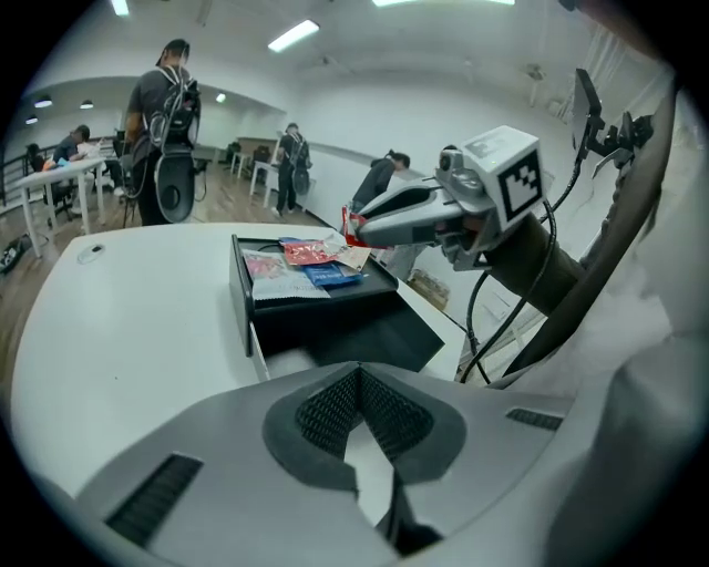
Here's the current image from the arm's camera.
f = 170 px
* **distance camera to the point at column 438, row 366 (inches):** 12
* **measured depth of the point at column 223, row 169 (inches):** 144
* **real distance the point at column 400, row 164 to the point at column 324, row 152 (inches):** 78
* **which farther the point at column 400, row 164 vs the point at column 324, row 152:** point at column 324, row 152
